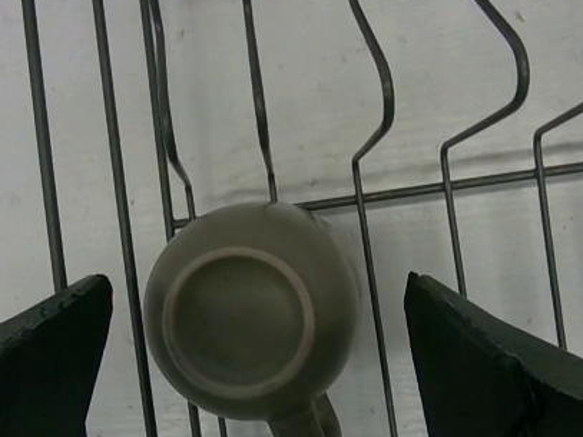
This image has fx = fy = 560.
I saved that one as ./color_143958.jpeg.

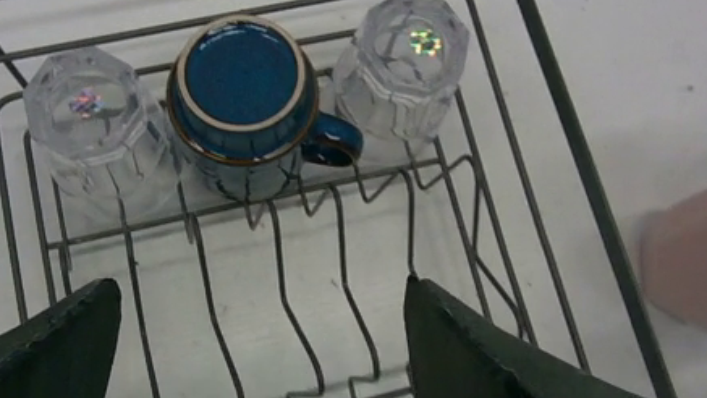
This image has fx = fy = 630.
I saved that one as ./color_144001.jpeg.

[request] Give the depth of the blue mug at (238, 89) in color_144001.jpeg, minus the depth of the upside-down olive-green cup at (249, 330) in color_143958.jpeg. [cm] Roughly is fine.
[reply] 10
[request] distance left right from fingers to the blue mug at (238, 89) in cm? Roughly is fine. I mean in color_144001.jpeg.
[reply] 1 left
